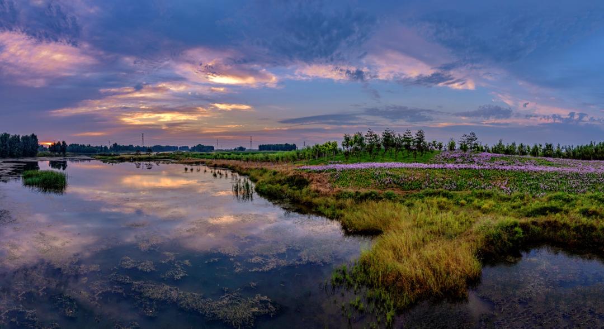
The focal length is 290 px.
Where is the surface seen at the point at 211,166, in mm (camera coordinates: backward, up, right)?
(-78125, -608, -24711)

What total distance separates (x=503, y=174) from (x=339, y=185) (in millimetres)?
17063

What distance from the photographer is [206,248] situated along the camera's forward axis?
50.4ft

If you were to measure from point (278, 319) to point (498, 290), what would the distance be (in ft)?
26.1

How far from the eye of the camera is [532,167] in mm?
32781

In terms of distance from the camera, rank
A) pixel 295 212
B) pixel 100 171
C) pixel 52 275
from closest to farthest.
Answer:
pixel 52 275
pixel 295 212
pixel 100 171

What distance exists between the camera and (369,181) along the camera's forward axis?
29594 millimetres

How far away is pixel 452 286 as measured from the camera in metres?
10.1

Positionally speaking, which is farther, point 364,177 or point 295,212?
point 364,177

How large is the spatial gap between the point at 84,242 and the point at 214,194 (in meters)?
16.3

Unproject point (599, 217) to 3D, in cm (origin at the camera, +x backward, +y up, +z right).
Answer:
(-1578, -289, 1633)

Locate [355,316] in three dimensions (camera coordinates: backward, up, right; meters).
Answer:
(-8.93, -4.75, 1.68)

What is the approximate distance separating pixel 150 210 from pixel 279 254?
50.8 ft

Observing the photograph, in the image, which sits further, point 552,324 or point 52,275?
point 52,275

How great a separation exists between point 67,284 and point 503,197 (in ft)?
87.1

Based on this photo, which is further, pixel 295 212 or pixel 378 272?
pixel 295 212

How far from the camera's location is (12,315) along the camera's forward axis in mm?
9359

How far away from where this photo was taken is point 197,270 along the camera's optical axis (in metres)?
12.6

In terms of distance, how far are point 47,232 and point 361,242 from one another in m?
19.5

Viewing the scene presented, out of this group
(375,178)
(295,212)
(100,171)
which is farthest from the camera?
(100,171)

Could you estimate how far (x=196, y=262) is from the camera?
13547mm

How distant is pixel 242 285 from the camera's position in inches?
444

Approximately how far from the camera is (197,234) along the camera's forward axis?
17844 mm
